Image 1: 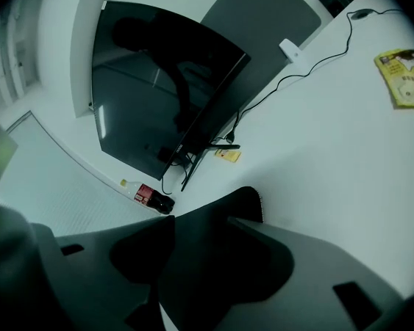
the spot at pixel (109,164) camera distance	571 mm
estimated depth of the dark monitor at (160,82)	201 mm
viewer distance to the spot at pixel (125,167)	628 mm
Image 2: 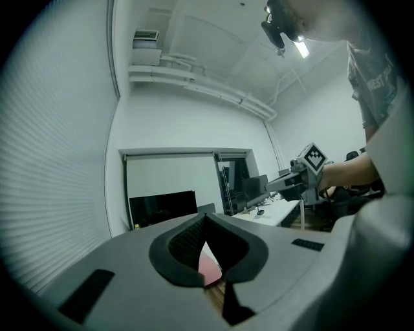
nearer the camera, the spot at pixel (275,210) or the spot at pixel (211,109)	the spot at pixel (275,210)
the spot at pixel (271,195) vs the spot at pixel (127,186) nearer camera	the spot at pixel (127,186)
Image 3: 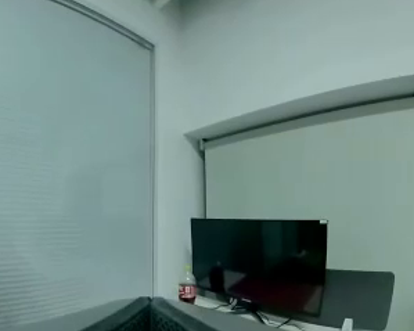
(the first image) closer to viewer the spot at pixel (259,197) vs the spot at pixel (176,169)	the spot at pixel (259,197)
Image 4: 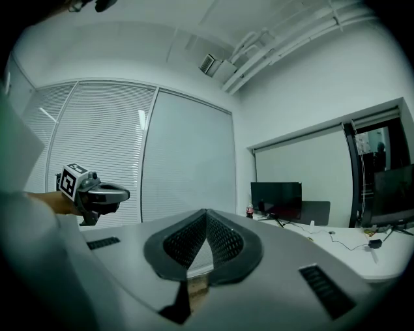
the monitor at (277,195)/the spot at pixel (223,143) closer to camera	the monitor at (277,195)
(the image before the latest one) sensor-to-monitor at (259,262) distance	764 mm
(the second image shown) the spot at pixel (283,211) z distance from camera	791 mm
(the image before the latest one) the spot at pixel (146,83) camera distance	1135 mm
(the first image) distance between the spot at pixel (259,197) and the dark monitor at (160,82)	292 mm
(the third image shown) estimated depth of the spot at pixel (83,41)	831 mm
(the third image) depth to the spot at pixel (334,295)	675 mm
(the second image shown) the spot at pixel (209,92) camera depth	1349 mm
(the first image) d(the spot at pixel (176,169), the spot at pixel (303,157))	579 mm
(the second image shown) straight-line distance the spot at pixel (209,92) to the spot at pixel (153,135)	1114 mm
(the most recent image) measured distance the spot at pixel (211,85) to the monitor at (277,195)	1758 mm
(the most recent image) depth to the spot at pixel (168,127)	922 mm
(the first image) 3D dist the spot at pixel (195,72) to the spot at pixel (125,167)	713 mm
